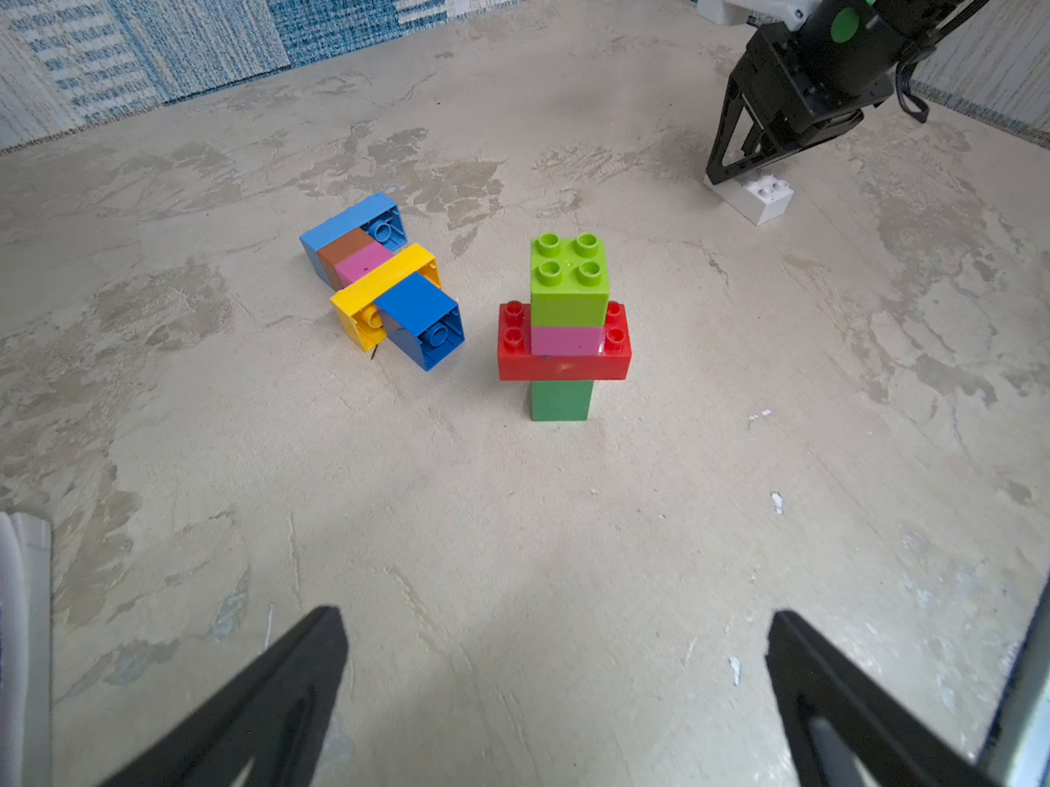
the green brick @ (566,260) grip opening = 0.030 meters
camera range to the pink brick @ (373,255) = 0.270 meters
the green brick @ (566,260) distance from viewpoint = 0.176 meters
